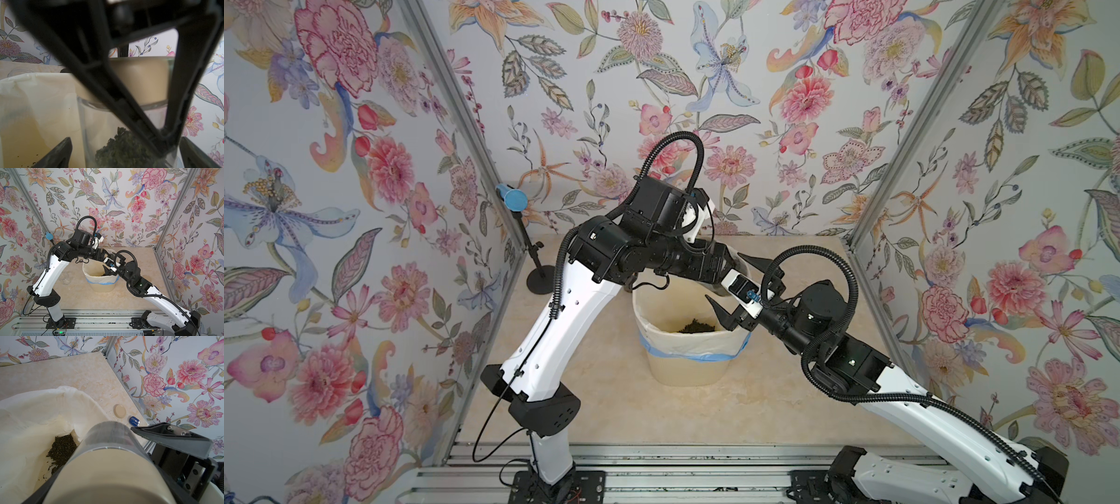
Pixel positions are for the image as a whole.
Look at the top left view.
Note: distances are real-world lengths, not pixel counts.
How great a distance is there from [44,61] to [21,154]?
56.9 centimetres

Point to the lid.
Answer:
(141,77)

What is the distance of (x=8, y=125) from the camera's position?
0.222 meters

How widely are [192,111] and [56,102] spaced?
54.2cm

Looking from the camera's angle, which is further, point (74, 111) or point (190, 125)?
point (190, 125)

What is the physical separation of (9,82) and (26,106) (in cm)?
6.3

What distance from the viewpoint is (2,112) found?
194mm

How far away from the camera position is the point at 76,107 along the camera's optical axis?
311mm

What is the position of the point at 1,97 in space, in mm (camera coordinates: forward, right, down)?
(169, -147, 17)

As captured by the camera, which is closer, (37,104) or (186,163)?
(186,163)

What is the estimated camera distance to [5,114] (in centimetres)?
20.2

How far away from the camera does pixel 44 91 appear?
229 mm

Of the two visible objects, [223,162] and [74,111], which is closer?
[74,111]

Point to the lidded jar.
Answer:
(94, 124)

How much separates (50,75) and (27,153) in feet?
0.754

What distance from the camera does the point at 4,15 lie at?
1.738ft

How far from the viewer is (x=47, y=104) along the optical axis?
253 millimetres

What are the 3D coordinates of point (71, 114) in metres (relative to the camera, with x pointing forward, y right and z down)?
(0.313, -0.105, 0.076)

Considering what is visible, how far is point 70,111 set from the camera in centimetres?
30.8
